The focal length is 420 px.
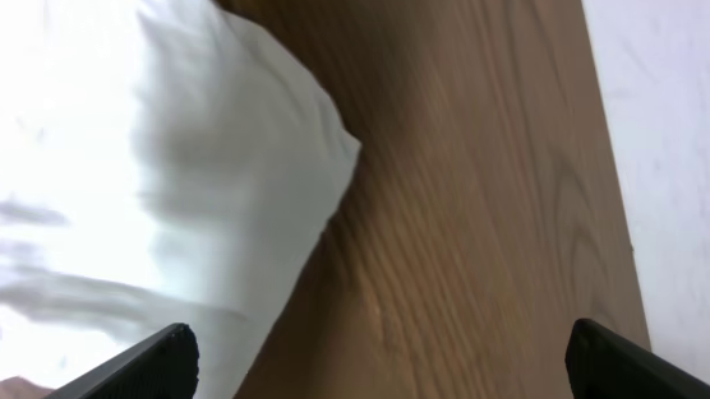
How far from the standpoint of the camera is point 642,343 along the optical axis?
0.58 metres

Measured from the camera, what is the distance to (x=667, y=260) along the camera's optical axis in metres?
0.49

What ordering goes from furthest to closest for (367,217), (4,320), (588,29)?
1. (588,29)
2. (367,217)
3. (4,320)

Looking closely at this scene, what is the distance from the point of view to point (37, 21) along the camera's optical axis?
0.565ft

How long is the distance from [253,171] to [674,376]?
0.17 m

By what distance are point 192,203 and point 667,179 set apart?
1.581 feet

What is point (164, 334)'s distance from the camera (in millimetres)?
86

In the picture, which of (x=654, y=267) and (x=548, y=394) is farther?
(x=654, y=267)

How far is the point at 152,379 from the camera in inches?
3.14

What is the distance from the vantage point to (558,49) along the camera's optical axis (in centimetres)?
38.3

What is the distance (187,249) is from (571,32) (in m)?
0.40

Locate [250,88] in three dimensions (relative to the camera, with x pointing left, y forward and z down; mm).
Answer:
(47, 191, -51)

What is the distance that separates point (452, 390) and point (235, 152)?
0.29 meters

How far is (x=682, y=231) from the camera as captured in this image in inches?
17.92

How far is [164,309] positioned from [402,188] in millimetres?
172

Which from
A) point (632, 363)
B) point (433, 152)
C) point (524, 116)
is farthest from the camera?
point (524, 116)

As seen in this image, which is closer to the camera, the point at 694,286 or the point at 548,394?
the point at 548,394

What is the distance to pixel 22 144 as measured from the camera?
0.17 meters

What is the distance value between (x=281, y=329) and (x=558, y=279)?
31.5 cm

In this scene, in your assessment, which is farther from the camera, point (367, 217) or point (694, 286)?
point (694, 286)

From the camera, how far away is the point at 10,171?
17.3 cm

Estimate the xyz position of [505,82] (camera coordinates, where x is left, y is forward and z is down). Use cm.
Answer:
(-12.8, 34.6, -10.0)

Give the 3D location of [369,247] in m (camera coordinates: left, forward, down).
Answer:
(-0.011, 0.292, 0.034)
